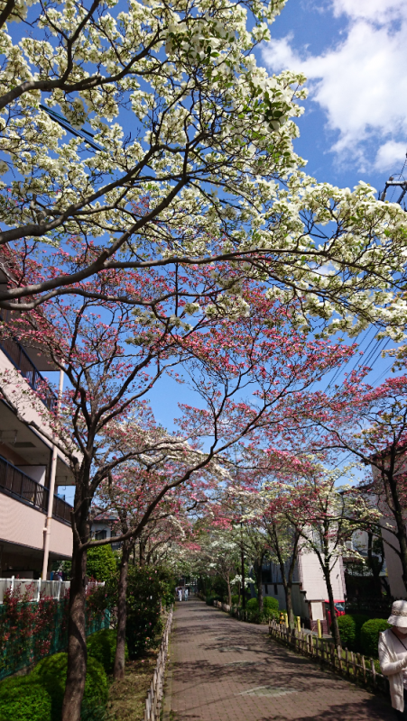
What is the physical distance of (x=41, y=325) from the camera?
32.1ft

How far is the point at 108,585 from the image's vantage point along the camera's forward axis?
17875mm

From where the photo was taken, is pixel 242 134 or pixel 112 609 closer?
pixel 242 134

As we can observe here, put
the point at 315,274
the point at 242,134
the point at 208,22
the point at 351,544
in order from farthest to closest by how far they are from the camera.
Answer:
the point at 351,544
the point at 315,274
the point at 242,134
the point at 208,22

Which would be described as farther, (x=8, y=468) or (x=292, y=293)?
(x=8, y=468)

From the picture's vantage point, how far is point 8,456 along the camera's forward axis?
59.7 feet

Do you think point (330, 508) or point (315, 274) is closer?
point (315, 274)

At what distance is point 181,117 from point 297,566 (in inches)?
1433

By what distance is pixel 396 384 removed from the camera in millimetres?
12594

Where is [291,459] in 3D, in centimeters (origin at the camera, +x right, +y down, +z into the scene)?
(296, 330, 1684)

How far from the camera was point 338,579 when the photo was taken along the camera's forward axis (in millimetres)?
36375

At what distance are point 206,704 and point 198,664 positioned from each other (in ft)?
18.6

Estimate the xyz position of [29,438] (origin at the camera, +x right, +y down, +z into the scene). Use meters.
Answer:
(-5.65, 2.53, 16.36)

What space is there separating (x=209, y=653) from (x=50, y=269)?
629 inches

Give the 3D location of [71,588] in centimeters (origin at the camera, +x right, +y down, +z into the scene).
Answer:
(-229, 395, 874)

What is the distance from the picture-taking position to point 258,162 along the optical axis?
18.8 ft

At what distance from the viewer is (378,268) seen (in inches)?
239

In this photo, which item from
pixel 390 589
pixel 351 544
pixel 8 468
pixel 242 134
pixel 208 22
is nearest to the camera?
pixel 208 22

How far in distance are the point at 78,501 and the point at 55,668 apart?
305cm

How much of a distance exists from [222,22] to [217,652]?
20.2 m

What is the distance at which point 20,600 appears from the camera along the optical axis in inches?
407

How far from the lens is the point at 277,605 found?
114ft

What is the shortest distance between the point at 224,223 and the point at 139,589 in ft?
49.2
